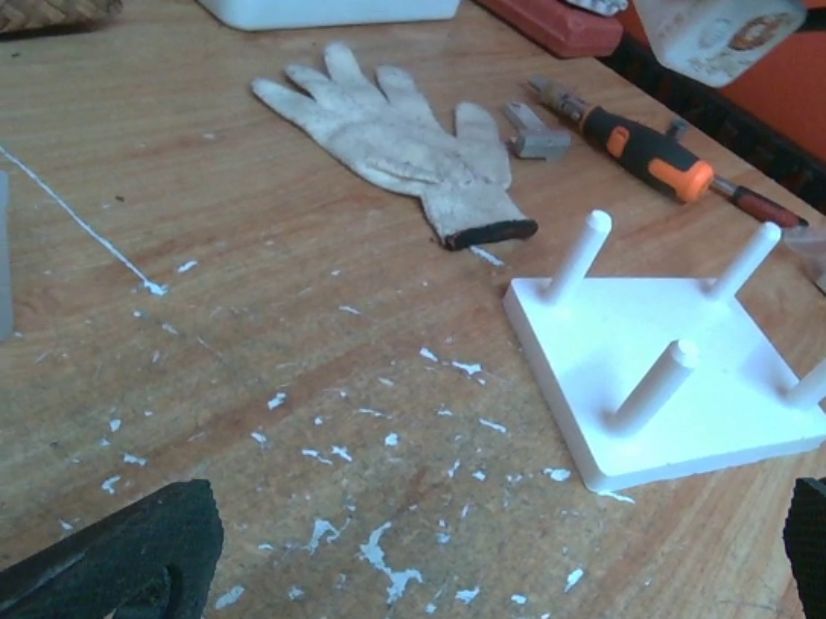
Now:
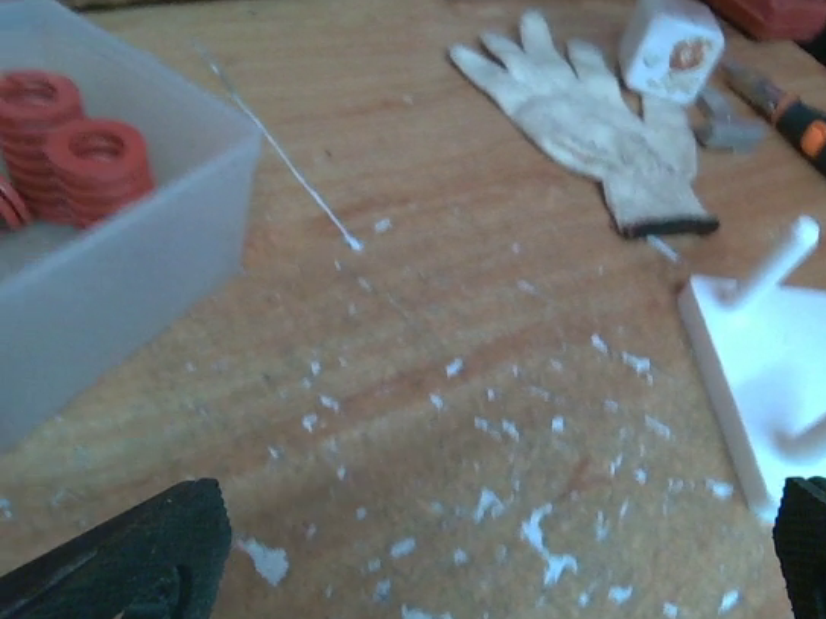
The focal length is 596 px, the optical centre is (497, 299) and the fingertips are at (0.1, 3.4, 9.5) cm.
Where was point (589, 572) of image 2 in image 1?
[434, 580]
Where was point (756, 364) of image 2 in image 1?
[579, 351]
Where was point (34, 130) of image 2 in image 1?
out of view
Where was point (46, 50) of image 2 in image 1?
out of view
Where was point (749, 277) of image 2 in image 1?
[559, 271]
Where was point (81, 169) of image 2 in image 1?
out of view
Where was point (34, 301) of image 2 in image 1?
out of view
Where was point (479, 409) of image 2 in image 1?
[307, 439]
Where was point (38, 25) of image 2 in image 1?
out of view
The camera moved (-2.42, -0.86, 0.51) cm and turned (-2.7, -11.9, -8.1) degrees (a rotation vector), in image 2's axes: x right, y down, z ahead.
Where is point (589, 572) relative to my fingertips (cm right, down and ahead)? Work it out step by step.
Match in image 1: (434, 580)
Lens distortion: small
With the camera's turn undone = (434, 580) rotated by (2.7, 11.9, 8.1) degrees = (522, 542)
Shift in x = 522 − 589 = -67 px
Pixels from centre = 522 − 497 = 25 px
Depth = (focal length × move right − pixels from centre × move ahead) / shift = (596 × (-2.42) − 25 × 0.51) / (-67) = (-1442.32 − 12.75) / (-67) = -1455.07 / (-67) = 21.7 cm
Right of the camera = (x − centre x) × depth / focal length = (589 − 497) × 21.7 / 596 = 3.3 cm
Down from the camera = (y − centre y) × depth / focal length = (572 − 299) × 21.7 / 596 = 9.9 cm
From the fingertips = (right, down, depth) − fingertips = (3.3, 9.9, 21.7) − (0.1, 3.4, 9.5) = (3.2, 6.5, 12.2) cm
Between the fingers? no
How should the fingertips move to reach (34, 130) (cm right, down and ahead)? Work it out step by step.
Match in image 1: out of view, so can't triangulate
Estimated depth ≈ 20.5 cm
Right of the camera ≈ -16.2 cm
Down from the camera ≈ -5.9 cm
From the fingertips = (right, down, depth) − fingertips = (-16.2, -5.9, 20.5) − (0.1, 3.4, 9.5) = (-16.3, -9.3, 11.0) cm
Between the fingers? no
